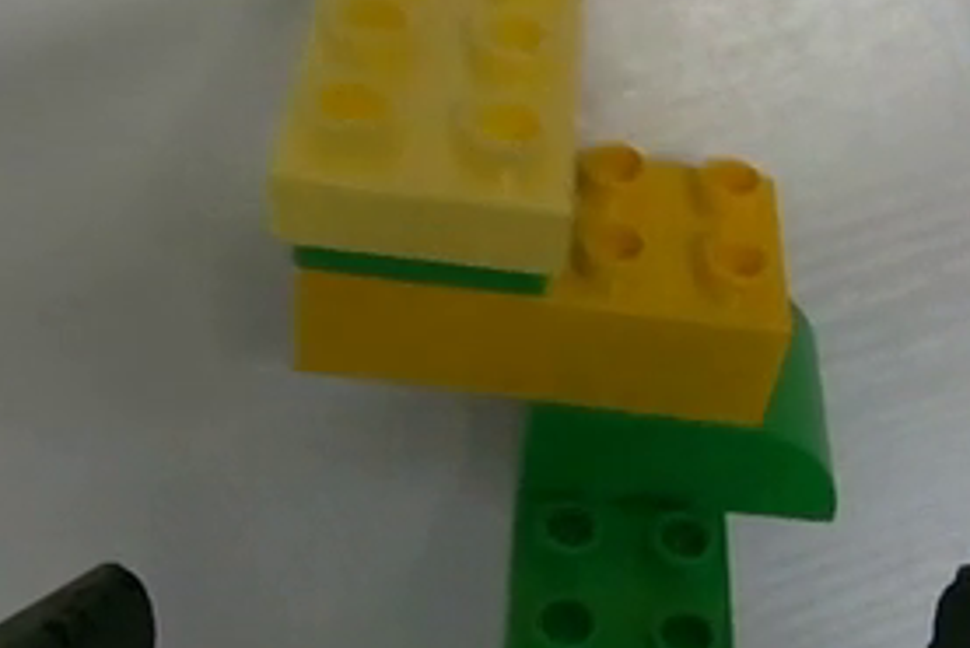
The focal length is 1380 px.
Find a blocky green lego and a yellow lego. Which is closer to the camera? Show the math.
Blocky green lego: at (621, 597), depth ≈ 18.9 cm
Yellow lego: at (425, 134), depth ≈ 14.8 cm
Compare the depths: 14.8 < 18.9
Closer: yellow lego
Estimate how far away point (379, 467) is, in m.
0.23
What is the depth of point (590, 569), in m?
0.19
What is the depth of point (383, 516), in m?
0.23
